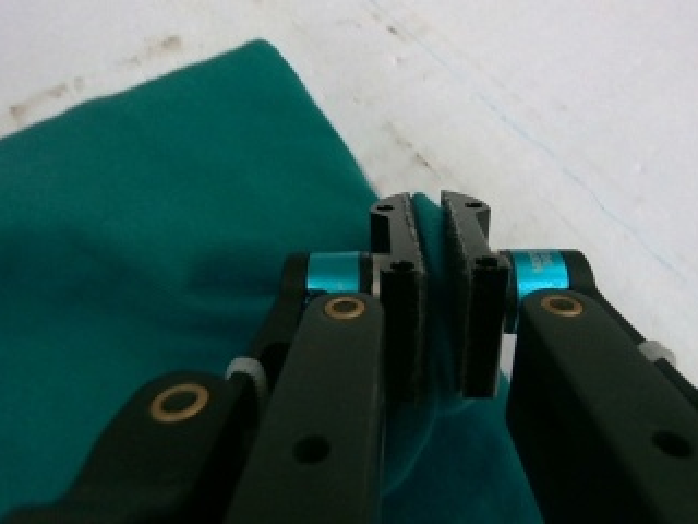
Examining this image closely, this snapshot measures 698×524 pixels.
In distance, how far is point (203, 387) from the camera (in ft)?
0.21

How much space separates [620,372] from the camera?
5.8 cm

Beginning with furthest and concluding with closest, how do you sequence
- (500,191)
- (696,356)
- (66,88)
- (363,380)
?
1. (66,88)
2. (500,191)
3. (696,356)
4. (363,380)

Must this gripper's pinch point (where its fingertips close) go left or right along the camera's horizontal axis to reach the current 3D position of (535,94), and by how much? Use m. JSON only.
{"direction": "right", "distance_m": 0.057}

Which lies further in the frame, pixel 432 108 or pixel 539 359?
pixel 432 108

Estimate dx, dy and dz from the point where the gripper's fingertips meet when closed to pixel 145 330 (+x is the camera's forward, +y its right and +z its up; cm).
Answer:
(1.9, -7.2, -1.2)

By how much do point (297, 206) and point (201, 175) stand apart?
34 mm

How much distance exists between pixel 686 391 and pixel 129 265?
0.428 ft

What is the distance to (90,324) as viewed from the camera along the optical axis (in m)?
0.13

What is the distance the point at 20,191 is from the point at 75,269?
0.127 ft

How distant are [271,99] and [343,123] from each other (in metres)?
0.03

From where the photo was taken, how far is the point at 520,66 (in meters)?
0.19

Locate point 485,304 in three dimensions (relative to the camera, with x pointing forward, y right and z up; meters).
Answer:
(0.086, 0.025, -0.008)

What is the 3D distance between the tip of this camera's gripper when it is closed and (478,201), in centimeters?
2.5

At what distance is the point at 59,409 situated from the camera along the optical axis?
120 millimetres

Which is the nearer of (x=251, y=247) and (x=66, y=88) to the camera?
(x=251, y=247)

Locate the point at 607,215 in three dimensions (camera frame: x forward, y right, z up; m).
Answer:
(0.156, 0.089, 0.016)

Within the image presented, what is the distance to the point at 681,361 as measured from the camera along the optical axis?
0.13 metres

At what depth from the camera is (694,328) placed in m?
0.14

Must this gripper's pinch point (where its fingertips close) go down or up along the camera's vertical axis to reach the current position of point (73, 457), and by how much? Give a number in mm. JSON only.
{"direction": "down", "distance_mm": 38}

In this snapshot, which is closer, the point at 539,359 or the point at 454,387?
the point at 539,359

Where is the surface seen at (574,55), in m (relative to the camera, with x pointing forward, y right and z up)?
(0.192, 0.095, 0.087)

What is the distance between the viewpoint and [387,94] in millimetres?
192

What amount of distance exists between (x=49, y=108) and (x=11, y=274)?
4.03 inches

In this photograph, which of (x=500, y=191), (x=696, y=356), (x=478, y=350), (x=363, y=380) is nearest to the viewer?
(x=363, y=380)

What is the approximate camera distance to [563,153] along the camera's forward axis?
0.17 m

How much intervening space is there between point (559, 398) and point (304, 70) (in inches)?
7.02
